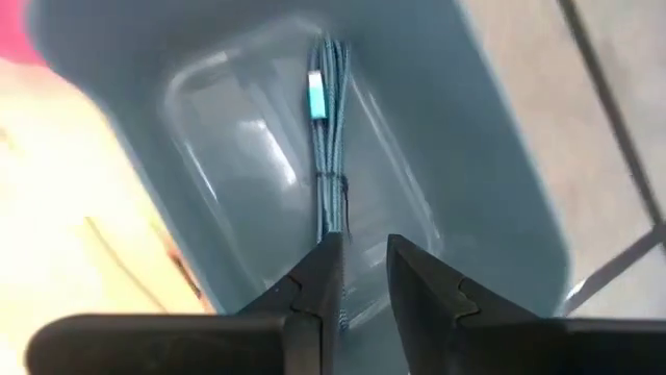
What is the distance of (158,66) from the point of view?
17.0cm

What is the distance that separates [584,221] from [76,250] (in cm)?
38.0

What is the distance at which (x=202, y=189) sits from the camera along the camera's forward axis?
0.186 m

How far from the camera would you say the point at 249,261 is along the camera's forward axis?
0.626ft

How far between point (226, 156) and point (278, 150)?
2.9 cm

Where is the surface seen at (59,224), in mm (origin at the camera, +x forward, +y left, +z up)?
(168, 137, -17)

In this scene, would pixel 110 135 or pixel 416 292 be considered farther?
pixel 110 135

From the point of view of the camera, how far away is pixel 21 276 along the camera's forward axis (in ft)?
0.533

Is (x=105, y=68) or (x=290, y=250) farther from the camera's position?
(x=290, y=250)

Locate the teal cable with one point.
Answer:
(328, 134)

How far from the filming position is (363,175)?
0.682ft

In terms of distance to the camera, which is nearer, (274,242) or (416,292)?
(416,292)

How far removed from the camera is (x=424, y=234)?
8.63 inches

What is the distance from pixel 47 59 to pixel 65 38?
1.0 centimetres

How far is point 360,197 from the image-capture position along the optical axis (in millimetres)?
207

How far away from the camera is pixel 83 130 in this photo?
0.570 ft

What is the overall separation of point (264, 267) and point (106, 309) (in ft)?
0.267

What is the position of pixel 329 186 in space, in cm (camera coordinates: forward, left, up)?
(19.7, 0.2, 0.2)

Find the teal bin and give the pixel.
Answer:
(500, 156)
